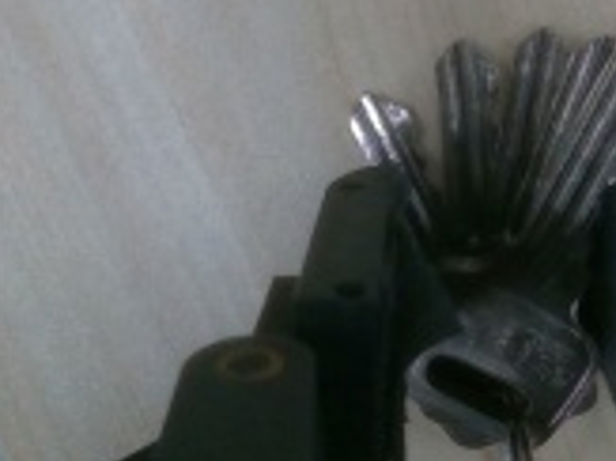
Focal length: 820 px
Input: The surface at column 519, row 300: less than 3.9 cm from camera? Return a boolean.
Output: false
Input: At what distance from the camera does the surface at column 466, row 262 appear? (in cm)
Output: Close to 9.1 cm.
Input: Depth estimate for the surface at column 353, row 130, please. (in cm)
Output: 10.2 cm from the camera.
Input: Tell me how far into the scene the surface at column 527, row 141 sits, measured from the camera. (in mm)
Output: Close to 85 mm.
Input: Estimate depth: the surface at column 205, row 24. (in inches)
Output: The depth is 4.3 in.
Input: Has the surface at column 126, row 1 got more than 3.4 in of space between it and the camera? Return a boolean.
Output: true
